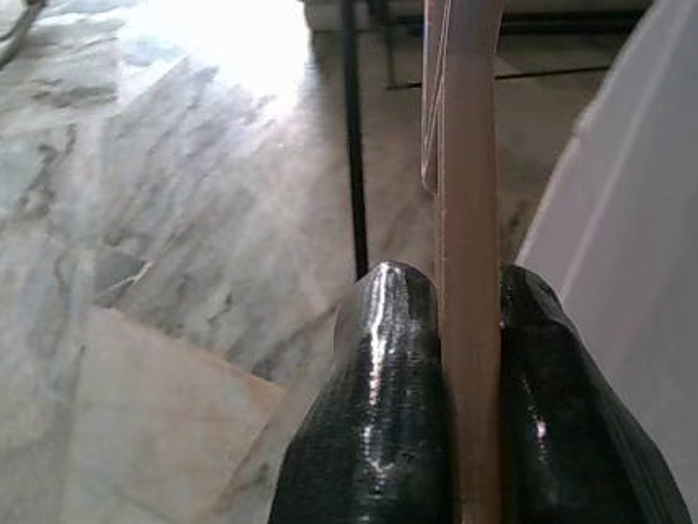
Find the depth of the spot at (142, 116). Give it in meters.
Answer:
About 1.255 meters from the camera.
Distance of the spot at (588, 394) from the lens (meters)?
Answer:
Its depth is about 0.061 meters.
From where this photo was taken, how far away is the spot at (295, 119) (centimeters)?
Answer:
About 121.1 centimeters.
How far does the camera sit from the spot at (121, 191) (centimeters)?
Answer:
113.5 centimeters from the camera.
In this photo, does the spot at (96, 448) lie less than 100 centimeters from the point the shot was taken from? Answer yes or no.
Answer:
Yes.
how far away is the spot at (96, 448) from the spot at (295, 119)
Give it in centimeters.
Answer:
It's about 64.6 centimeters.
